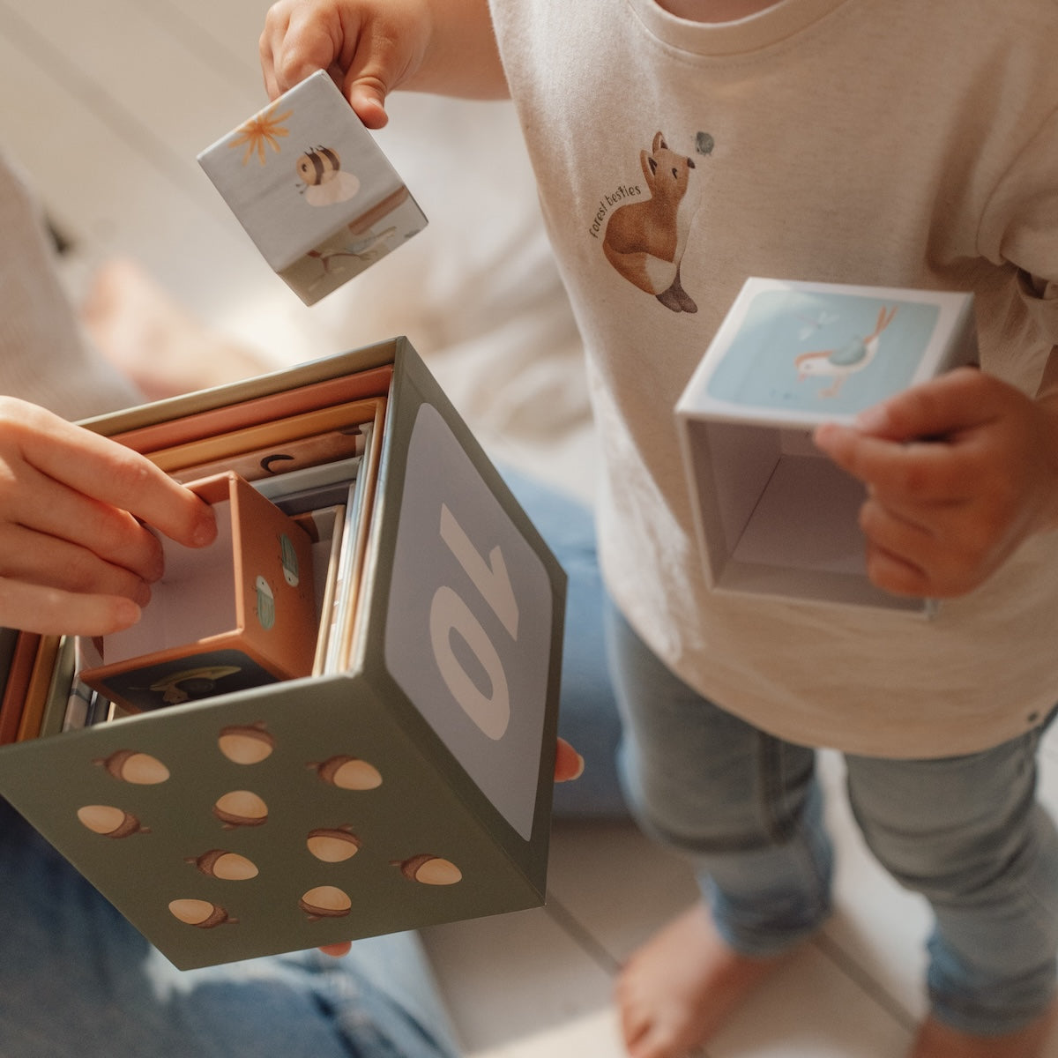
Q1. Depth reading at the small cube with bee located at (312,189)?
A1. 21.5 inches

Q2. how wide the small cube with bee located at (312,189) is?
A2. 2.3 inches

